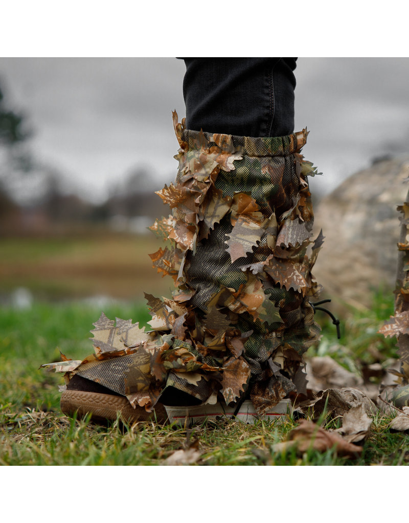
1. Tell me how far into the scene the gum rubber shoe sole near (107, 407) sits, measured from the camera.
837 mm
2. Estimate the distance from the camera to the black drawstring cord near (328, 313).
985 mm
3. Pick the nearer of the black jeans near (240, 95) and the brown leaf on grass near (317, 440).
the brown leaf on grass
